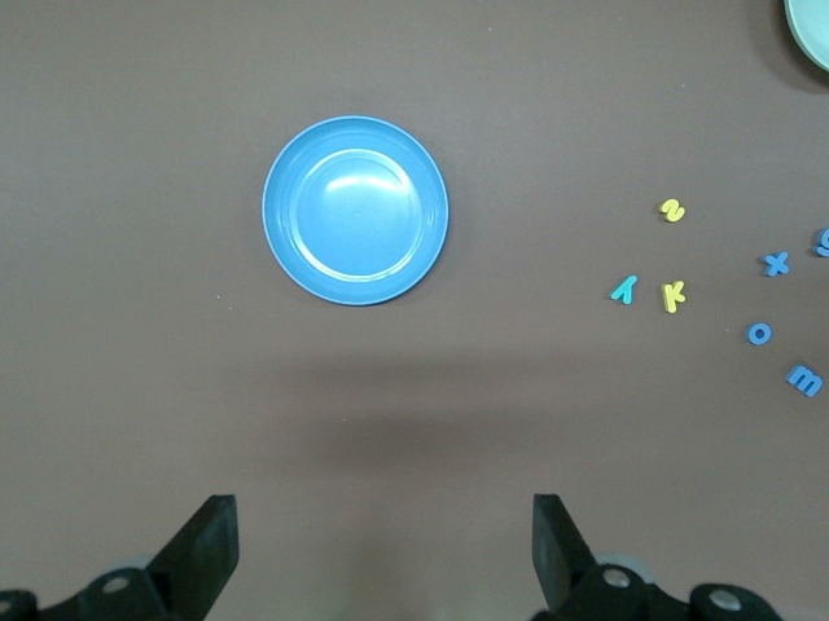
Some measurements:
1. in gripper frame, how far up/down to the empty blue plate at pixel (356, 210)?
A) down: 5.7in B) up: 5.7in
B
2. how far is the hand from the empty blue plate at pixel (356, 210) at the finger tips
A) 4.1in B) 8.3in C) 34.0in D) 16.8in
D
